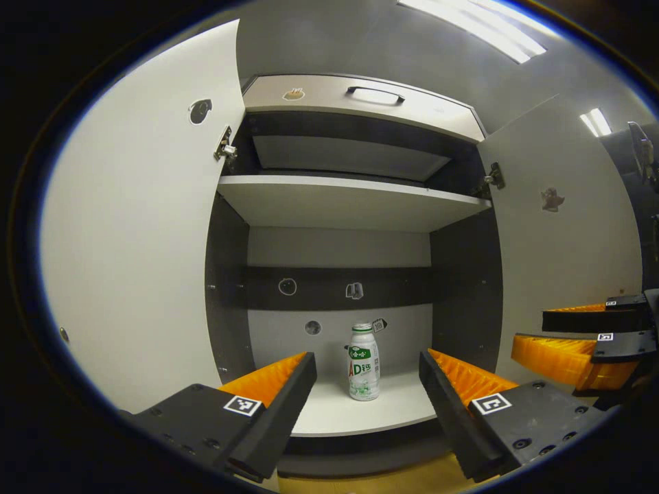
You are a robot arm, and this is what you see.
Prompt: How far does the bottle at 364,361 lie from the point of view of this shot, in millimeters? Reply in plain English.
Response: About 339 millimetres.

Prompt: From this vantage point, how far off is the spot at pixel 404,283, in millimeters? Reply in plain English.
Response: Roughly 543 millimetres from the viewpoint.

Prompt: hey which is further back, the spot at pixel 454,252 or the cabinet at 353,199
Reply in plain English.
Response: The spot at pixel 454,252 is deeper.

